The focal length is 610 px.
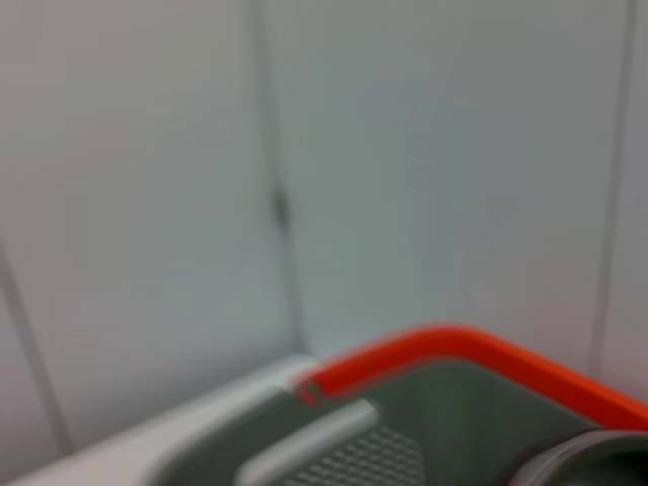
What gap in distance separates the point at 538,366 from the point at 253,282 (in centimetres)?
40.2

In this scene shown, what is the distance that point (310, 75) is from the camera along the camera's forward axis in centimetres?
58.9

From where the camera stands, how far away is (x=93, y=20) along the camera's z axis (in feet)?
1.823

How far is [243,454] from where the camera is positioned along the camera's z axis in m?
0.391

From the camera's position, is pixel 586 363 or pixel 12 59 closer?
pixel 586 363

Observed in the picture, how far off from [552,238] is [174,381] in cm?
49.2

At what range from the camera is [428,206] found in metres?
0.511

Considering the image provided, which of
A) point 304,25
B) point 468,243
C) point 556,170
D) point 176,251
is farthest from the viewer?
point 176,251

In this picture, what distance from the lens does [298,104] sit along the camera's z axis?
0.623 m

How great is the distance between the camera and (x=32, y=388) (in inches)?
25.94

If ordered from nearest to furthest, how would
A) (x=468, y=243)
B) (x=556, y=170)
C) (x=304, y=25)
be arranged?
(x=556, y=170) → (x=468, y=243) → (x=304, y=25)

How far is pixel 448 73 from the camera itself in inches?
17.67

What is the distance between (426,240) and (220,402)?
345 millimetres

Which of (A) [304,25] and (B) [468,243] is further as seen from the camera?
(A) [304,25]

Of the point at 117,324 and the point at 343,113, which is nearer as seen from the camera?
the point at 343,113

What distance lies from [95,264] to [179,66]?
220 mm

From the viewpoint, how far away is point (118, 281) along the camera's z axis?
0.658m

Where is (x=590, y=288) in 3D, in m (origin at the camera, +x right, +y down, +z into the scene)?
(0.170, 0.028, 0.403)

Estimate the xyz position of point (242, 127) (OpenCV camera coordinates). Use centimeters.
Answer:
(-9.3, -12.6, 65.2)

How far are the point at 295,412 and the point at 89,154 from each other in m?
0.343

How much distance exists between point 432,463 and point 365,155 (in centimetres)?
26.9

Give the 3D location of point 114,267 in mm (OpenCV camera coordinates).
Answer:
(-226, 24, 650)

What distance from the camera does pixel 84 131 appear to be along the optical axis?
586mm
